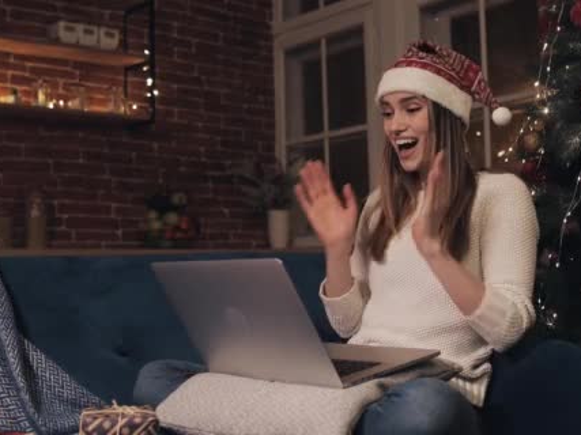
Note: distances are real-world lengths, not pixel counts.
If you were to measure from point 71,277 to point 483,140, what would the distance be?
7.82 ft

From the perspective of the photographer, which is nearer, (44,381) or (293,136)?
(44,381)

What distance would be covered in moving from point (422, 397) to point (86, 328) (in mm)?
1078

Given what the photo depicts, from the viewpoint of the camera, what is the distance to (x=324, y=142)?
521 cm

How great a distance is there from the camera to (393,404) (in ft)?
5.00

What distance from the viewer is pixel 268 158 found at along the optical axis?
5445 mm

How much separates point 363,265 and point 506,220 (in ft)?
1.27

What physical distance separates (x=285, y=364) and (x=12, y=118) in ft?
10.7

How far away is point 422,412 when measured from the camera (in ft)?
4.86

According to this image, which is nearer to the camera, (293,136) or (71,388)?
(71,388)

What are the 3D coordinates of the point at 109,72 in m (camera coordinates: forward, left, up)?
(4.88, 0.93, 0.75)

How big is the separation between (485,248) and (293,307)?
0.59 meters

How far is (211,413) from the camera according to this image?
1.68 metres

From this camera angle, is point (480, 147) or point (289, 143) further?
point (289, 143)

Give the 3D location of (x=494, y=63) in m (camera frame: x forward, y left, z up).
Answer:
(4.27, -0.90, 0.69)

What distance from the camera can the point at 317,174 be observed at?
6.17 feet

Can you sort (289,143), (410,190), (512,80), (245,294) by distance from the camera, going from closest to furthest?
(245,294), (410,190), (512,80), (289,143)

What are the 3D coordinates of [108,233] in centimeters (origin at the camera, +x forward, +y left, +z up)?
(478, 92, -8)

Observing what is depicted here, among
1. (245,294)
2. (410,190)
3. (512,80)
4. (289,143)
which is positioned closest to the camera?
(245,294)

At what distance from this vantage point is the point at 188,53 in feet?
16.9

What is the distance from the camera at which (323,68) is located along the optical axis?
522cm

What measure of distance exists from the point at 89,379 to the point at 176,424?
59 cm

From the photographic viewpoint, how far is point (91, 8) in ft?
15.9
